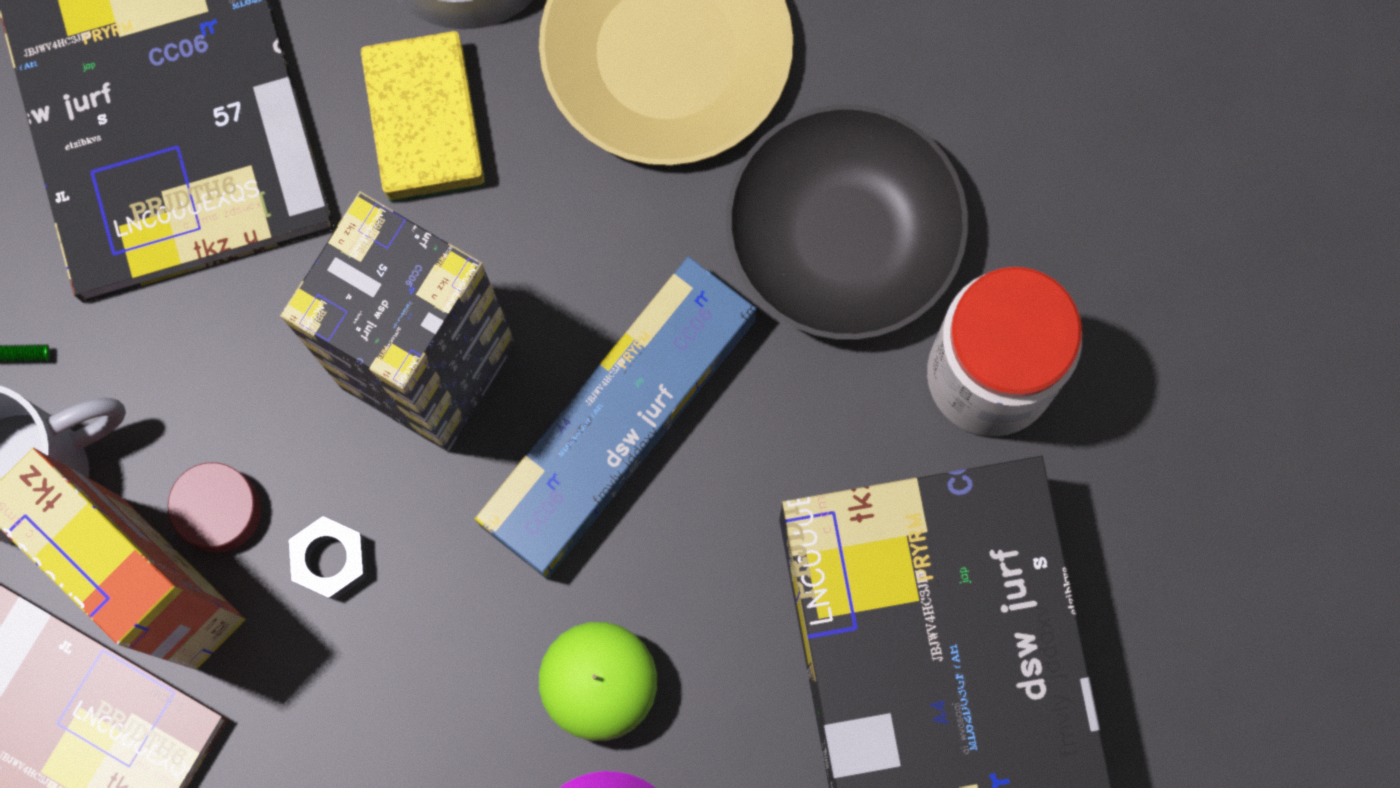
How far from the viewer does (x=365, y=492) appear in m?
1.38

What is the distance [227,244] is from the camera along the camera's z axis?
1384 millimetres

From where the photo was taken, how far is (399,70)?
1.40 metres

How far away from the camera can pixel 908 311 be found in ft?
4.50

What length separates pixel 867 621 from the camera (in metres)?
1.29

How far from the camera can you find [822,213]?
1403 mm

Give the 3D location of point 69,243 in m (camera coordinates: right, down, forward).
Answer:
(-0.355, -0.085, 1.385)

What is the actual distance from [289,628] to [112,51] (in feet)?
1.13

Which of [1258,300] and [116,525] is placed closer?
[116,525]

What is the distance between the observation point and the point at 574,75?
141.0cm

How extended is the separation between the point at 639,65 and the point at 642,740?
0.39m

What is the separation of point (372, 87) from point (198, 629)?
1.063 ft

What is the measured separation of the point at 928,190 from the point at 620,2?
21.1cm

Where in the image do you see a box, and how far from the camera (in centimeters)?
(617, 417), 135.0 centimeters

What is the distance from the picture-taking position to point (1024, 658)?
1.28m

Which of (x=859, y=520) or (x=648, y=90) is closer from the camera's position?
(x=859, y=520)

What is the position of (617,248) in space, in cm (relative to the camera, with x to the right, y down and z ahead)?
(-4.7, -8.3, 140.4)

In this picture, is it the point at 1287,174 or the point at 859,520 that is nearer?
the point at 859,520
